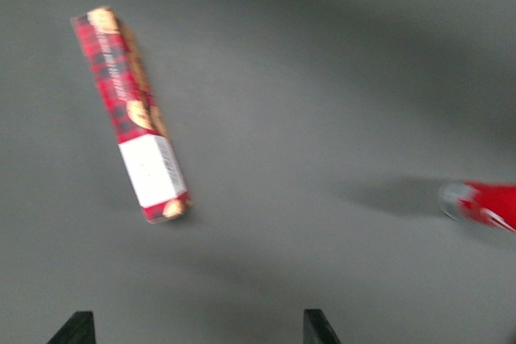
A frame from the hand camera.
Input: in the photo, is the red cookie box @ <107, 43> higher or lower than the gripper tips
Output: In the photo, the red cookie box @ <107, 43> appears higher than the gripper tips.
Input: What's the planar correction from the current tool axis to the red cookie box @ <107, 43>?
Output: The gripper should go 4.5 inches left and 7.1 inches up.
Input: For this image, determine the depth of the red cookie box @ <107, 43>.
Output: 15.6 inches, roughly.
